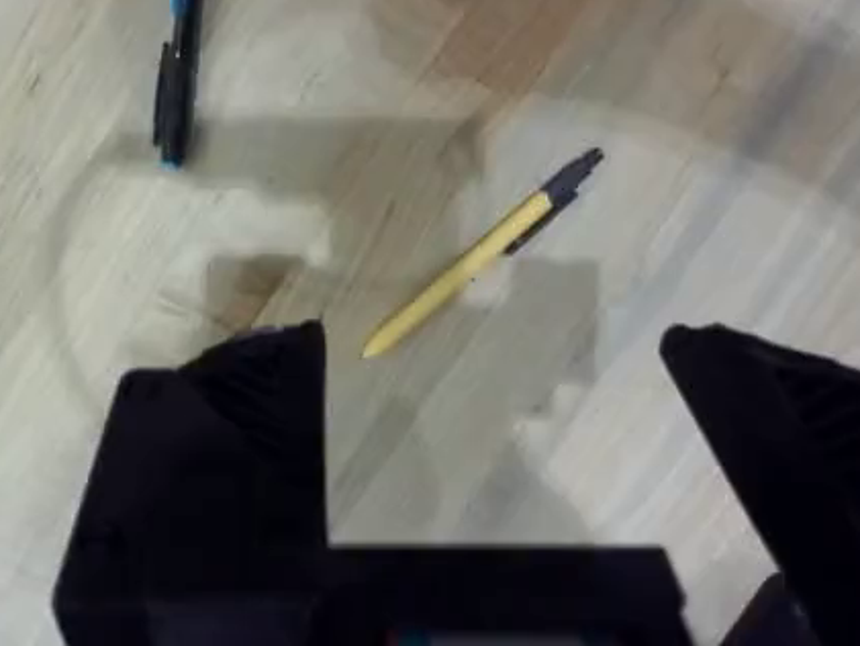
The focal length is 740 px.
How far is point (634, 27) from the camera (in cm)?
35.3
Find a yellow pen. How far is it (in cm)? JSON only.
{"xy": [544, 205], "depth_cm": 34.9}
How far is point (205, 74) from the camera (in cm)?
34.7
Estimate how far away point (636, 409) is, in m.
0.369
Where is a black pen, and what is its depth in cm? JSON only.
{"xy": [180, 52], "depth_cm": 33.8}
